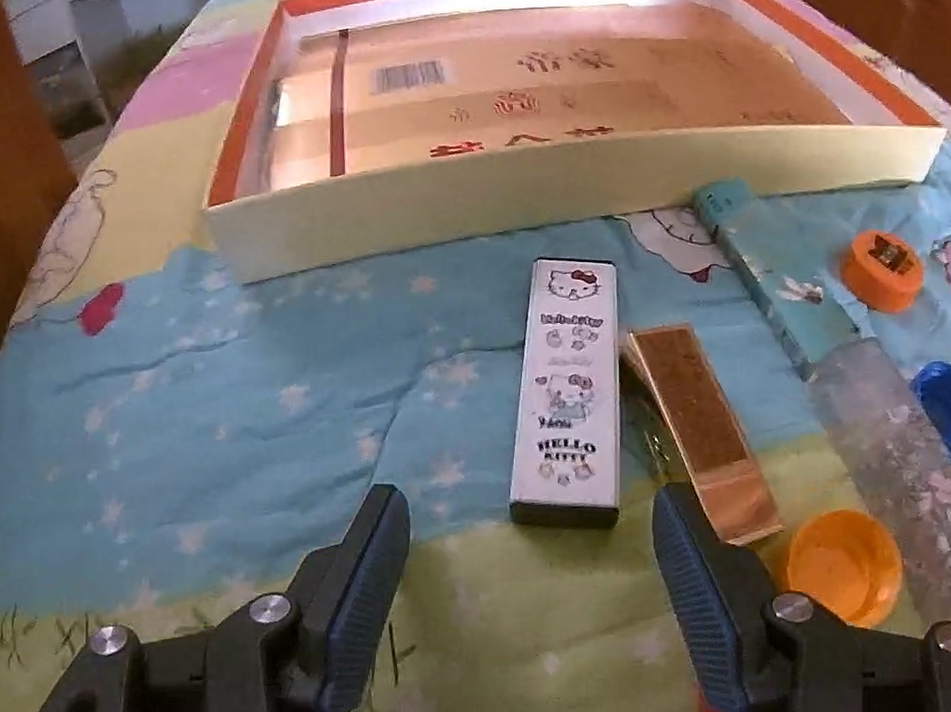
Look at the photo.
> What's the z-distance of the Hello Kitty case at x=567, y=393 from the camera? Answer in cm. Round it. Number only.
14
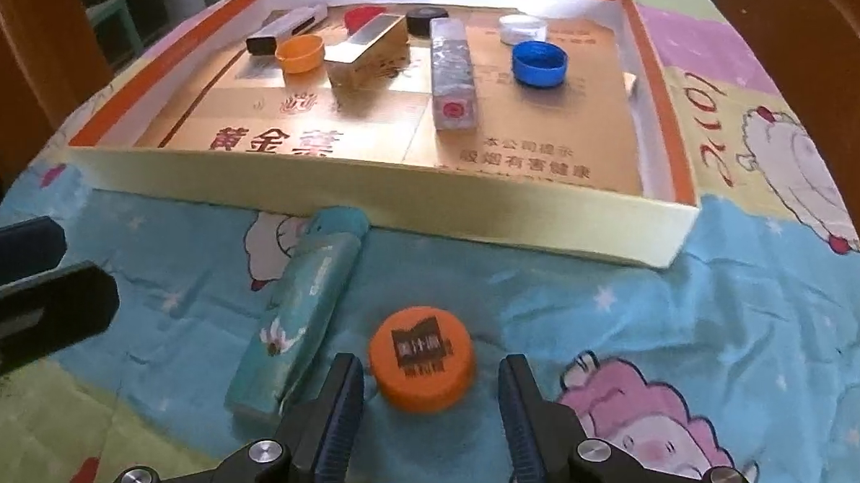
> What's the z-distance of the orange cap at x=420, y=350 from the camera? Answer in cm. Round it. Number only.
12
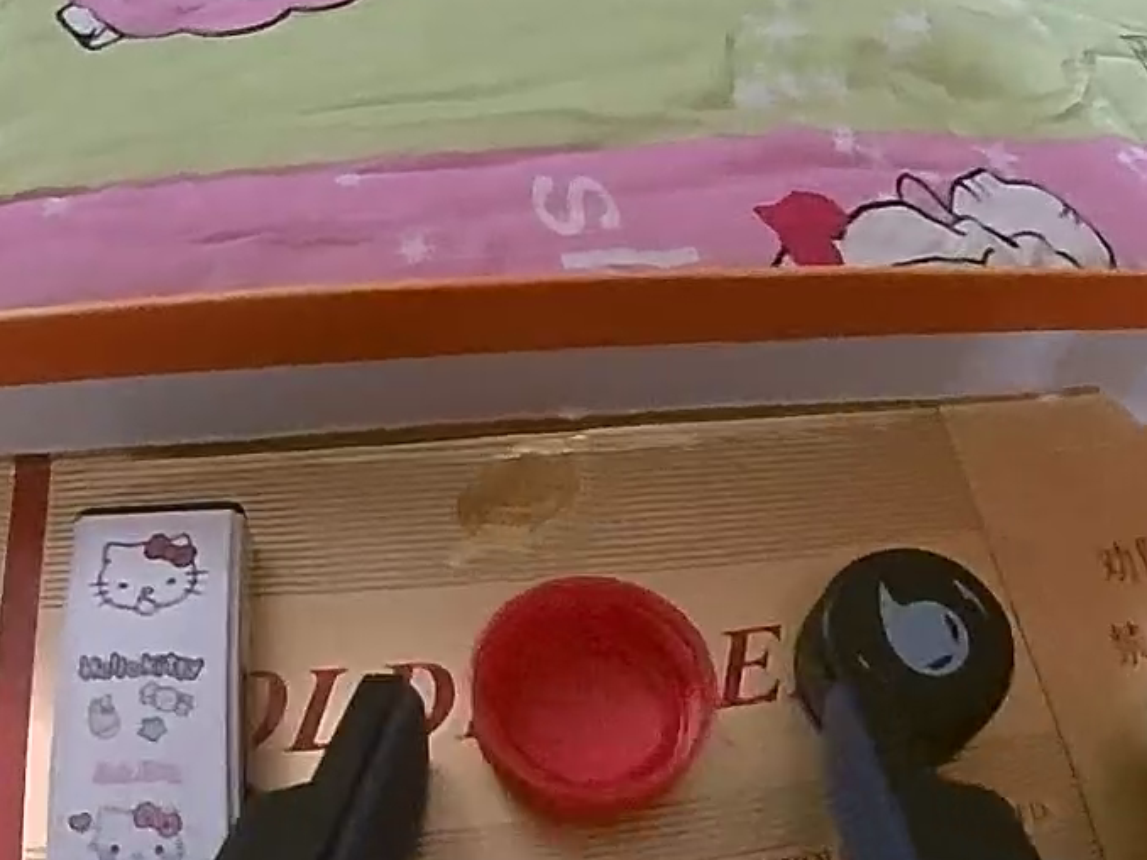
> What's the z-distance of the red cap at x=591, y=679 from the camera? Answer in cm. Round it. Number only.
13
